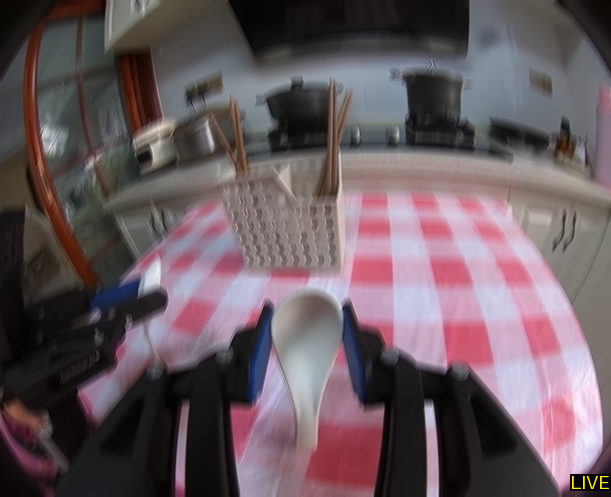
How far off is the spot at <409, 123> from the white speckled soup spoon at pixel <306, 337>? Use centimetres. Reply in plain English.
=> Going straight from the white speckled soup spoon at pixel <306, 337> to the spot at <409, 123> covers 76.3 cm.
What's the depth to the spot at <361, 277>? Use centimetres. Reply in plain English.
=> The spot at <361, 277> sits 30.5 cm from the camera.
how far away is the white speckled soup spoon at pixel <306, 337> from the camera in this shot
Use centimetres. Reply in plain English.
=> The z-distance from the camera to the white speckled soup spoon at pixel <306, 337> is 10.9 cm.
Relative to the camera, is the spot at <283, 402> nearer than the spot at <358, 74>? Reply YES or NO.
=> YES
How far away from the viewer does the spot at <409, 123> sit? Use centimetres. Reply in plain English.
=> Looking through the camera, the spot at <409, 123> is about 62.4 cm away.
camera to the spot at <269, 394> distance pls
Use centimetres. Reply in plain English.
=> The distance from the camera to the spot at <269, 394> is 19.0 cm.
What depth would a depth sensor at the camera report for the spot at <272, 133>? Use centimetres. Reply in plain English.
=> The camera's distance to the spot at <272, 133> comes out to 69.5 cm.
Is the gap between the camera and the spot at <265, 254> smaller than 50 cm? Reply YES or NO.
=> YES
